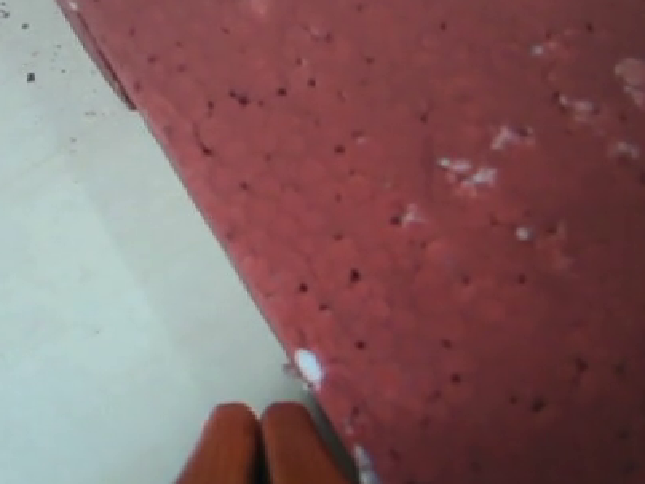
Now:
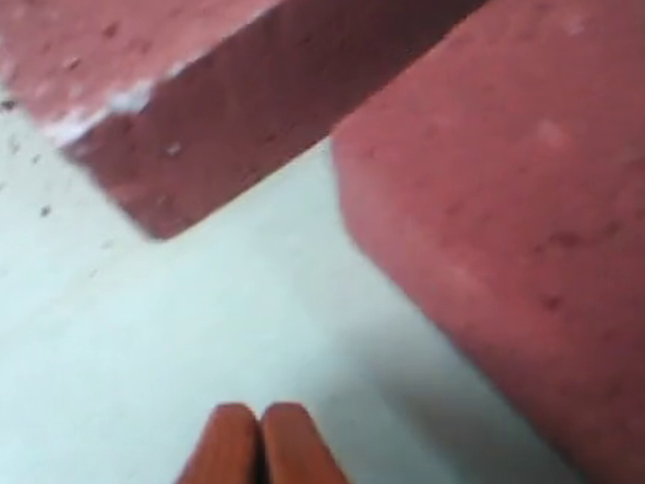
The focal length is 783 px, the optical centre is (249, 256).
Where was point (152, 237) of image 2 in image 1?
[136, 105]
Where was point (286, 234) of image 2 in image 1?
hidden
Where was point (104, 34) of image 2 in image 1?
out of view
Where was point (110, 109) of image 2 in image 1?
out of view
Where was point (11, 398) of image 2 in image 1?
out of view
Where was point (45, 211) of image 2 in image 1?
[31, 77]
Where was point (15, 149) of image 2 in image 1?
[4, 15]
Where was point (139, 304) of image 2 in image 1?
[119, 170]
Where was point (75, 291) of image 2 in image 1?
[56, 154]
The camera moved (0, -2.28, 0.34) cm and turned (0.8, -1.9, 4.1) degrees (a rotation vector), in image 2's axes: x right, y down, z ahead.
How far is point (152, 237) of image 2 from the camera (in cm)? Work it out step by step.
In image 1: (136, 105)
Lens distortion: small
With the camera's turn undone = (136, 105) rotated by (-0.8, 1.9, -4.1) degrees = (153, 124)
Disparity in y = 124 - 237 = -113 px
Pixels from centre = 124 - 256 = -132 px
Depth = (focal length × move down - pixels from centre × move ahead) / disparity = (783 × (-2.28) - (-132) × 0.34) / (-113) = (-1785.24 - (-44.88)) / (-113) = -1740.36 / (-113) = 15.4 cm
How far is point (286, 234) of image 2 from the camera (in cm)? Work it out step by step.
In image 1: hidden, so can't triangulate
Depth ≈ 15.8 cm
